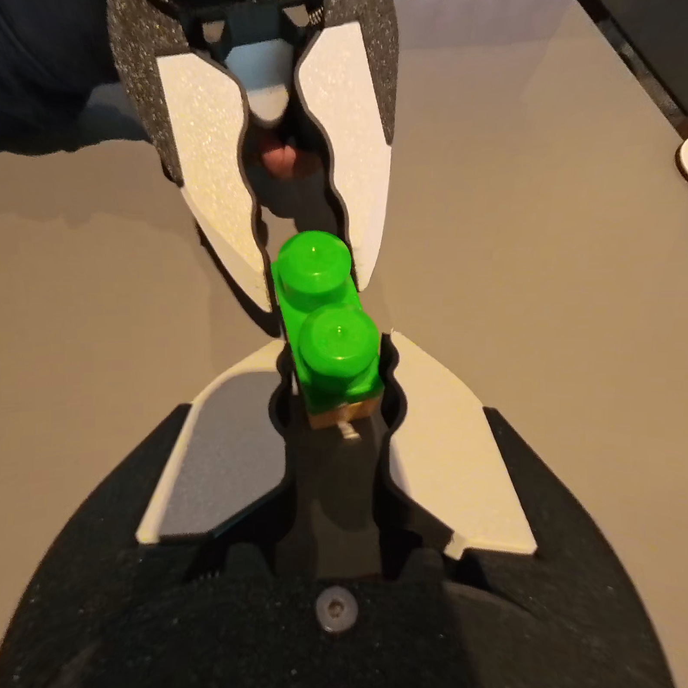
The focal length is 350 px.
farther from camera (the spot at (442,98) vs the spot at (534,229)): spot at (442,98)
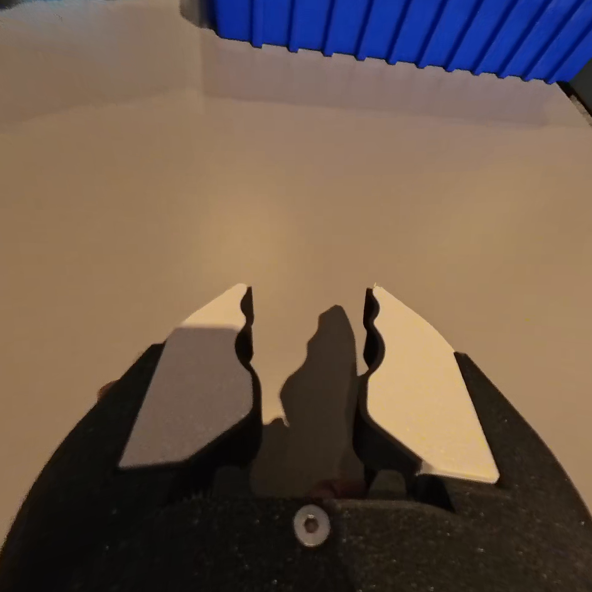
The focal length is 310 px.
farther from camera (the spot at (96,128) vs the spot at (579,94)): spot at (579,94)
